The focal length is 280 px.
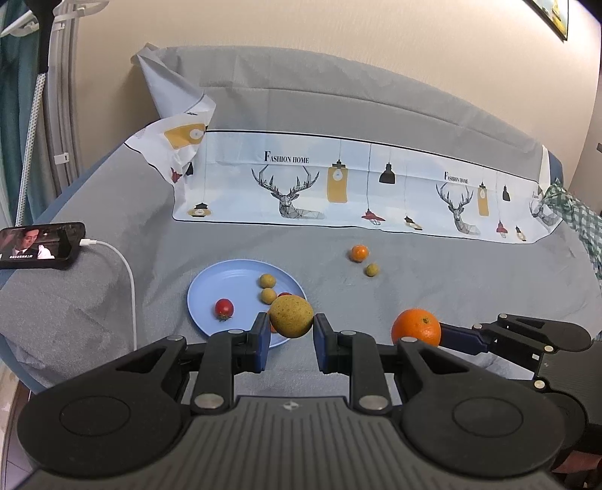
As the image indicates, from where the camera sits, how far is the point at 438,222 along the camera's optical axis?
0.83m

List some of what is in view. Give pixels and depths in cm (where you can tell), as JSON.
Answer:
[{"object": "blue plate", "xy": [218, 286], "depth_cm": 46.9}, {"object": "phone", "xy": [41, 245]}, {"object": "white charging cable", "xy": [128, 271]}, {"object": "printed deer-pattern cloth", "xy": [339, 188], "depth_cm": 80.1}, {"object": "small yellow-green fruit", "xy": [371, 269], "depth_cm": 57.5}, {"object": "yellow-green speckled fruit", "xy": [291, 314], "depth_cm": 14.3}]

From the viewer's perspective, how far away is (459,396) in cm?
5.5

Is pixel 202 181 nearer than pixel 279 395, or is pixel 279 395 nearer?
pixel 279 395

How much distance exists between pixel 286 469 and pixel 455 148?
1035mm

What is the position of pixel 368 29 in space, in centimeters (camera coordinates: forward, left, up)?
(67.8, -24.5, 72.6)

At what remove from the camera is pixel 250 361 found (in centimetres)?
9.8

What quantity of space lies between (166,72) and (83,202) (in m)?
0.46

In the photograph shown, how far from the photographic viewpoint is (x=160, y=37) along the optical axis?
2.031 ft

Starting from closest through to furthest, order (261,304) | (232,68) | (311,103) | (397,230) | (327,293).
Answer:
(261,304) < (327,293) < (232,68) < (311,103) < (397,230)

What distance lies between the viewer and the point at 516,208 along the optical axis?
90.7 cm

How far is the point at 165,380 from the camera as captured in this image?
0.07 metres

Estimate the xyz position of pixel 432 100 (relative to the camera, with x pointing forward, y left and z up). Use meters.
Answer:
(0.729, -0.450, 0.490)

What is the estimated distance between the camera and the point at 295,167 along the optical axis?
29.98 inches

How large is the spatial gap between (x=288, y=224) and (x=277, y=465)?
65.2 centimetres

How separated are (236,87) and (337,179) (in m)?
0.39

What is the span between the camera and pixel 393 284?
22.23 inches

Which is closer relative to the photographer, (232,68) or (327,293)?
(327,293)
